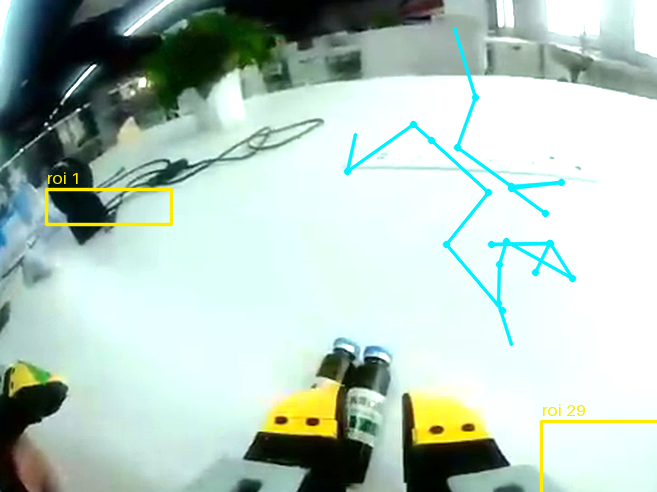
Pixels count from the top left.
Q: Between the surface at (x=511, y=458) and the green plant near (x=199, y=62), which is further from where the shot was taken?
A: the green plant near (x=199, y=62)
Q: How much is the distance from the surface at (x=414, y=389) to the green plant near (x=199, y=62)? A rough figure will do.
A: 0.72 m
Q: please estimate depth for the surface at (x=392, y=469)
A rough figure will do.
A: 0.11 m
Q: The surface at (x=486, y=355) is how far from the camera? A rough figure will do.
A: 0.14 m
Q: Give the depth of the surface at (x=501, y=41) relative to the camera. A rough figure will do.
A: 1.80 m
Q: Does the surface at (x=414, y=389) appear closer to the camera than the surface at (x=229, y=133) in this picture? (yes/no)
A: yes
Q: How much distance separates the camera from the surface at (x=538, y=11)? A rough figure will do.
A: 2.23 m
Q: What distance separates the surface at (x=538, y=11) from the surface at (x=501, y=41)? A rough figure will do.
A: 1.59 m
